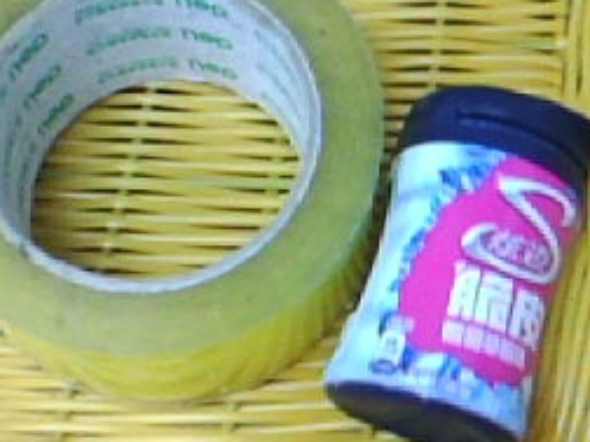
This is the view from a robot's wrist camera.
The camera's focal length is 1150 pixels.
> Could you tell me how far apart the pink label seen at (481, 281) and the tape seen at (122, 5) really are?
11.4 centimetres.
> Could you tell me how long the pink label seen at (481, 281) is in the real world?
4.9 centimetres.
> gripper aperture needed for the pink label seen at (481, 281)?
3.3 centimetres.
